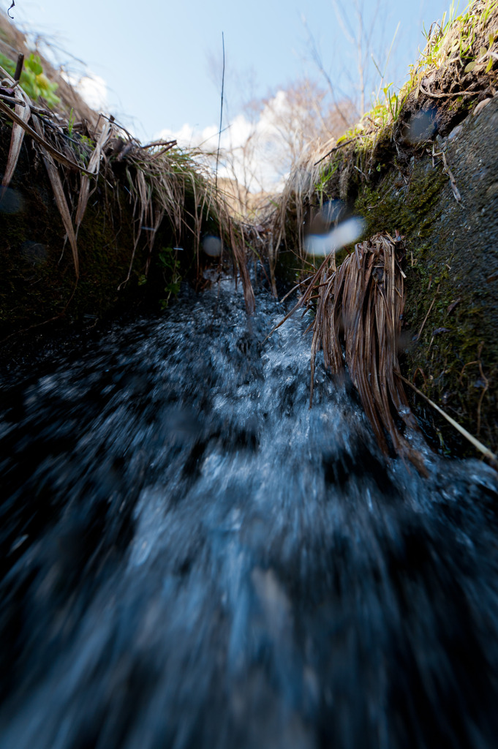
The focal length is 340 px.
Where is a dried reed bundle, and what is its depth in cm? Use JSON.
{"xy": [365, 333], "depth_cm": 57.0}
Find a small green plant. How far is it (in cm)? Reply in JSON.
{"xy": [169, 274], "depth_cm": 89.2}
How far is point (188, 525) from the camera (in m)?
0.414
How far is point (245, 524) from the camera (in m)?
0.415
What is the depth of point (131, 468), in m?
0.484
